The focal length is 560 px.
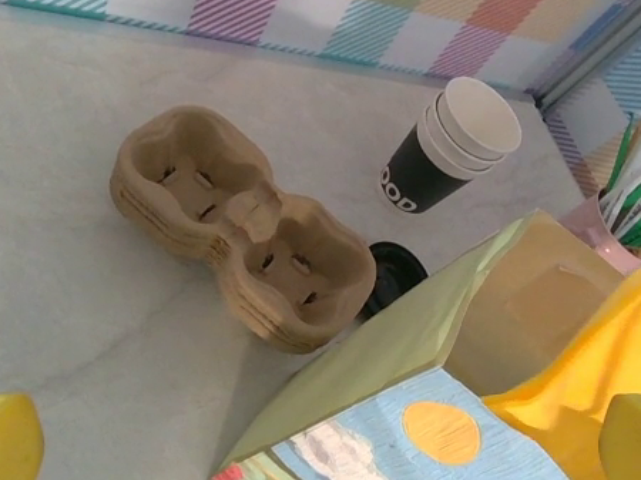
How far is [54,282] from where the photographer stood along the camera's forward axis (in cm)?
41.1

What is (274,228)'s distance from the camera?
42.6cm

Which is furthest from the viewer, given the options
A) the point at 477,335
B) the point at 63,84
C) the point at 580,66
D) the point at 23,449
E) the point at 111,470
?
the point at 580,66

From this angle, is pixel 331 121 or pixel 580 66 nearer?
pixel 331 121

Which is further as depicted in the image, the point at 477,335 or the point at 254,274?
the point at 254,274

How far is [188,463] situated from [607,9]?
79.8cm

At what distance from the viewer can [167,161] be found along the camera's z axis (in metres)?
0.444

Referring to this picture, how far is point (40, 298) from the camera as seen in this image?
402mm

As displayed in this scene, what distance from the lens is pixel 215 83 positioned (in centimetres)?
58.1

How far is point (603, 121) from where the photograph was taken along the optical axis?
0.854m

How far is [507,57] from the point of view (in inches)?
32.22

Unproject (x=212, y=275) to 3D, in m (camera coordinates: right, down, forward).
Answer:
(-0.091, 0.030, 0.474)

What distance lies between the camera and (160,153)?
432 millimetres

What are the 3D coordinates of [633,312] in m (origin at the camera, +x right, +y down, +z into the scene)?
(0.102, 0.024, 0.183)

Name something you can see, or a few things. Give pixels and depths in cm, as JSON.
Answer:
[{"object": "painted paper bag", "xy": [425, 440], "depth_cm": 21.8}, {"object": "low glossy black disc", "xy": [399, 272], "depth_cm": 55.0}]

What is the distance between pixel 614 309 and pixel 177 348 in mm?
326

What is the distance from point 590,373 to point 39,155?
1.413ft

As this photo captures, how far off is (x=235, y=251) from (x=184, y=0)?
328 mm
